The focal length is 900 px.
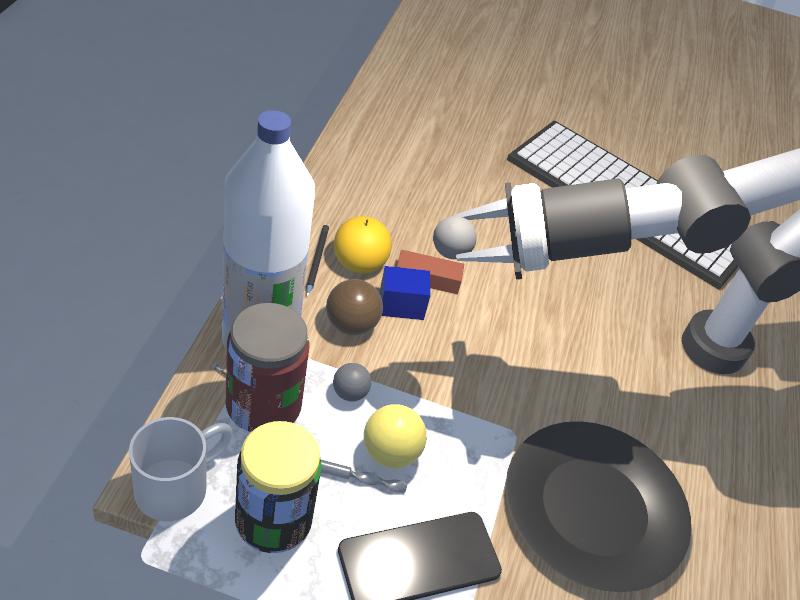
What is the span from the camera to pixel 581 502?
964mm

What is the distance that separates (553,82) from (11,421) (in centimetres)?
127.0

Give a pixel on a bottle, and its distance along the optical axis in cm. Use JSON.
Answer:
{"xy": [266, 223], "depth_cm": 86.0}

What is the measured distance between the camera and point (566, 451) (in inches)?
39.38

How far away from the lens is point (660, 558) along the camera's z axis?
924 mm

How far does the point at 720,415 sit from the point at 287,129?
62.4 centimetres

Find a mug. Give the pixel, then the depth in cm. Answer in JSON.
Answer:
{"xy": [171, 458], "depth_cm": 92.0}

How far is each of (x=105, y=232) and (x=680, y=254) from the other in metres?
1.510

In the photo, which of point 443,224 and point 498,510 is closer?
point 443,224

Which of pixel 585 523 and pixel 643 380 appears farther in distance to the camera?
pixel 643 380

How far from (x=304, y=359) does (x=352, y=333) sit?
0.152 metres

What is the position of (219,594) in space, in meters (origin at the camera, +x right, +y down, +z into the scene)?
(-0.337, 0.549, 1.682)

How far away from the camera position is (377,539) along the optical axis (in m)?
0.893

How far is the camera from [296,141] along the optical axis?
2606mm

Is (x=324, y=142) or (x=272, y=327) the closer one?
(x=272, y=327)

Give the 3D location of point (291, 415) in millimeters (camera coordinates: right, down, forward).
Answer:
(-115, 122, 955)

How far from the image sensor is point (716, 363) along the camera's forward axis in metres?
1.108

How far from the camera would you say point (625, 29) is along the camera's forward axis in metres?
1.669

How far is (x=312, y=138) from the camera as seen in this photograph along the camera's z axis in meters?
2.626
